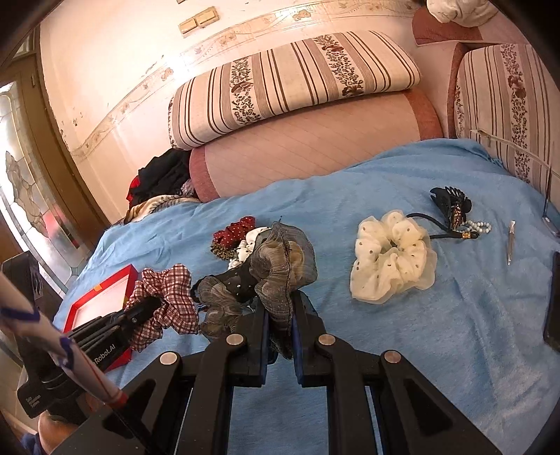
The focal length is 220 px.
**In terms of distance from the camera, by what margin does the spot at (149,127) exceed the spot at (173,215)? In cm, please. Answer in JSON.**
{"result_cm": 15.0}

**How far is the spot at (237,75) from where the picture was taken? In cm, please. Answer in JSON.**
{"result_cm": 48.3}

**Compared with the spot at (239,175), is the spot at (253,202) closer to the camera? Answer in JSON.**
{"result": true}

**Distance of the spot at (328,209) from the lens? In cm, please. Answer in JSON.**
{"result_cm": 37.5}

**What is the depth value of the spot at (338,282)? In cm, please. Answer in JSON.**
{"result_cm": 25.2}

